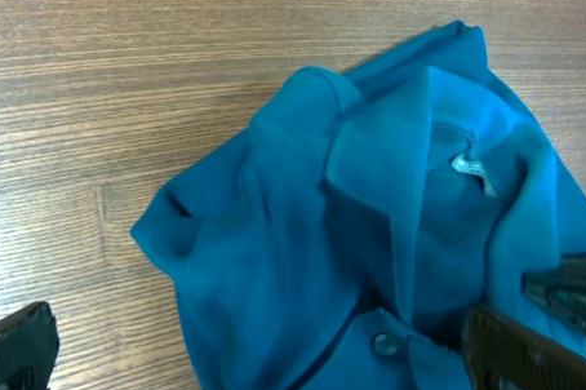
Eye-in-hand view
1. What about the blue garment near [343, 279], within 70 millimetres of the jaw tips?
nope
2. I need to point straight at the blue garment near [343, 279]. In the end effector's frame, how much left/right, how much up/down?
right by 43 millimetres, down by 72 millimetres
